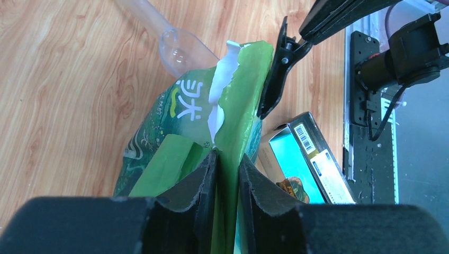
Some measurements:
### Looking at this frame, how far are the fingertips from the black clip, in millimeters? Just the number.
79

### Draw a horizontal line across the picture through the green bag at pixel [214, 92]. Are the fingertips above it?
no

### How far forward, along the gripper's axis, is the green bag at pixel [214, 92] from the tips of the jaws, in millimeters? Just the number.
33

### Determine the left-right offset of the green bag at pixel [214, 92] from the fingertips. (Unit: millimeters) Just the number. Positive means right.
-8

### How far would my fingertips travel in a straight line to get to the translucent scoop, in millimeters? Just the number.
221

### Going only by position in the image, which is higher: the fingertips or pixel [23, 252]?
the fingertips

